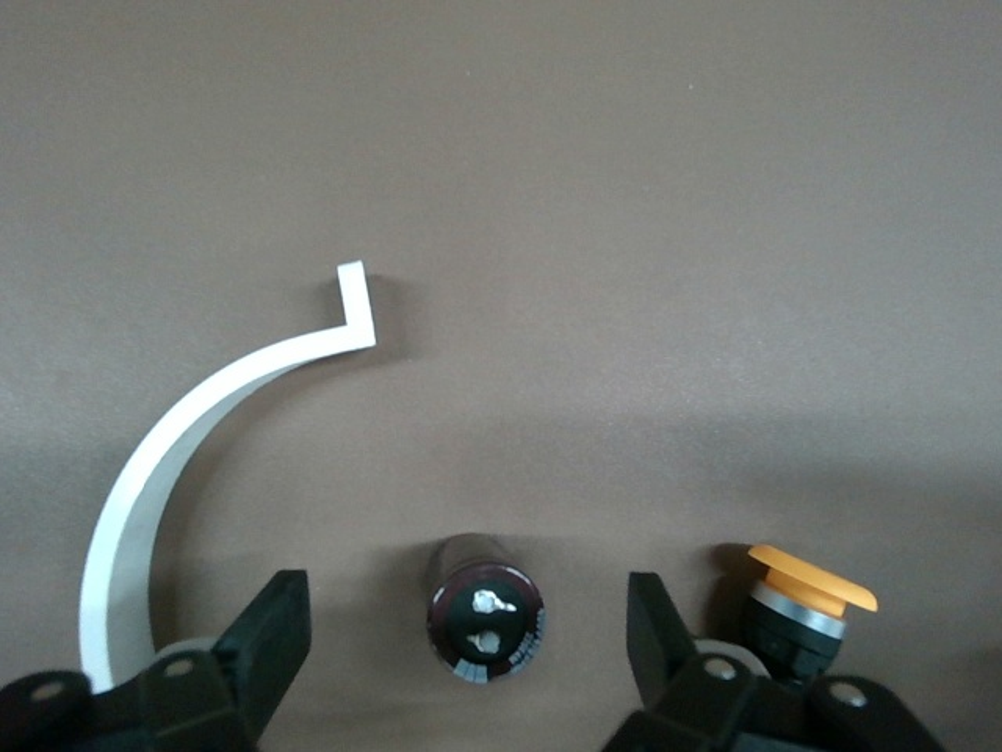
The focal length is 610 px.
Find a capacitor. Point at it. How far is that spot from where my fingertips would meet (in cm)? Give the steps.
Where the fingertips would meet: at (467, 612), depth ~ 16.4 cm
Capacitor: at (486, 625), depth ~ 14.8 cm
Forward = object depth - fingertip depth = 14.8 - 16.4 = -1.6 cm
Right of the fingertips ~ 0.5 cm
Down from the fingertips ~ -0.3 cm
Distance = sqrt(forward**2 + right**2 + down**2) = sqrt((-1.6)**2 + 0.5**2 + (-0.3)**2) = 1.7 cm
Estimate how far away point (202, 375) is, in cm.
18.8
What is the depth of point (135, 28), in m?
0.195
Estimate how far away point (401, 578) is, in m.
0.191
